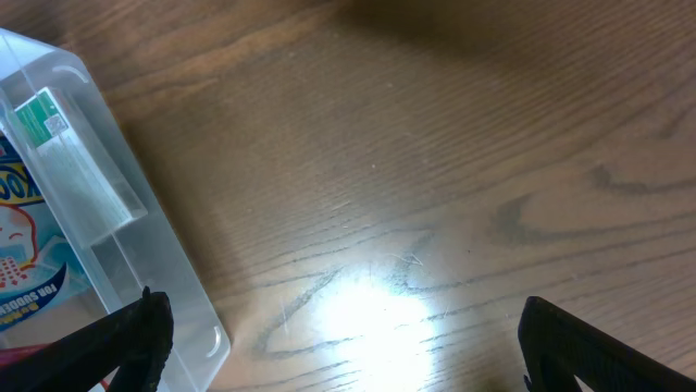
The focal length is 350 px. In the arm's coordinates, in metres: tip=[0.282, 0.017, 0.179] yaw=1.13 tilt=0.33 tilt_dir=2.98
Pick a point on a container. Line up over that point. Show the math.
Container: at (73, 150)
Where the gripper would land: (369, 212)
Gap right in the picture ≈ -0.227 m
Gap up in the picture ≈ 0.049 m
Picture right, in the arm's axes = (cos(yaw), sin(yaw)) = (cos(1.13), sin(1.13)) = (0.427, 0.904)
Picture up, in the arm's axes = (-sin(yaw), cos(yaw)) = (-0.904, 0.427)
Move = gap right × picture right + gap up × picture up = -0.227 × (0.427, 0.904) + 0.049 × (-0.904, 0.427) = (-0.141, -0.184) m
Goal = tip + move = (0.282, 0.017) + (-0.141, -0.184) = (0.141, -0.167) m
Distance to move = √((-0.141)² + (-0.184)²) = 0.232 m
Lined up before moving (within 0.02 m)? 0.232 ≥ 0.02, so no
